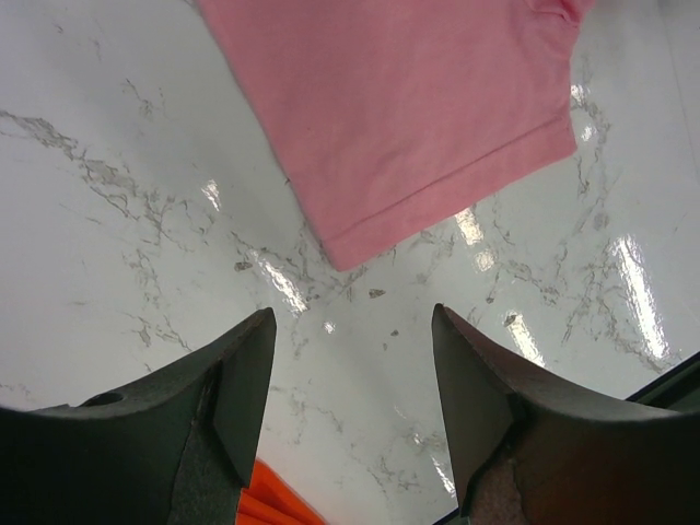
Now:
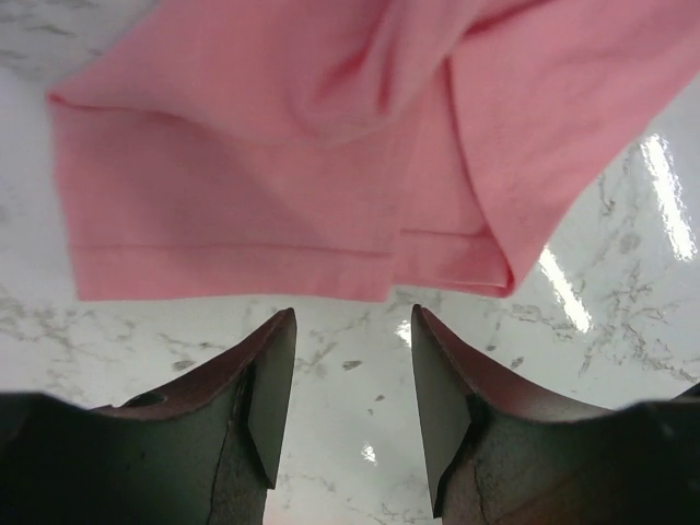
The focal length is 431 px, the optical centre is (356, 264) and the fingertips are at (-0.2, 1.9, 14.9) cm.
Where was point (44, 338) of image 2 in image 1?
[143, 218]
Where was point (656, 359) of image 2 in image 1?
[626, 341]
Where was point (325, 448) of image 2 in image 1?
[342, 380]
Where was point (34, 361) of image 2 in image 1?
[130, 238]
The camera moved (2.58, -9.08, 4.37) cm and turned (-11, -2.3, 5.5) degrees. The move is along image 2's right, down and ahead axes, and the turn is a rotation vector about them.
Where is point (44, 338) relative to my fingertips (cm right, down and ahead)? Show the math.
Match in image 1: (143, 218)
Lens distortion: small
With the camera's turn undone = (143, 218) rotated by (11, 2.3, -5.5) degrees = (150, 154)
Parallax in y = 154 − 338 = -184 px
Pixels from centre = 154 − 264 = -110 px
Depth = (focal length × move down − pixels from centre × move ahead) ÷ parallax = (431 × (-9.08) − (-110) × 4.37) ÷ (-184) = (-3913.48 − (-480.7)) ÷ (-184) = -3432.78 ÷ (-184) = 18.7 cm
Right of the camera ≈ -13.8 cm
Down from the camera ≈ 3.3 cm
Offset = (right, down, depth) − fingertips = (-13.8, 3.3, 18.7) − (-0.2, 1.9, 14.9) = (-13.6, 1.4, 3.8) cm
Between the fingers? no
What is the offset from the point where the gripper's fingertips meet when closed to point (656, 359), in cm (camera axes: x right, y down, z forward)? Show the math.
Match in image 1: (626, 341)
Lens distortion: small
With the camera's turn undone = (626, 341) rotated by (11, 2.3, -5.5) degrees = (650, 231)
Parallax in y = 231 − 359 = -128 px
Pixels from centre = 231 − 264 = -33 px
Depth = (focal length × move down − pixels from centre × move ahead) ÷ parallax = (431 × (-9.08) − (-33) × 4.37) ÷ (-128) = (-3913.48 − (-144.21)) ÷ (-128) = -3769.27 ÷ (-128) = 29.4 cm
Right of the camera ≈ 20.8 cm
Down from the camera ≈ 6.6 cm
Offset = (right, down, depth) − fingertips = (20.8, 6.6, 29.4) − (-0.2, 1.9, 14.9) = (21.0, 4.7, 14.5) cm
Between the fingers? no
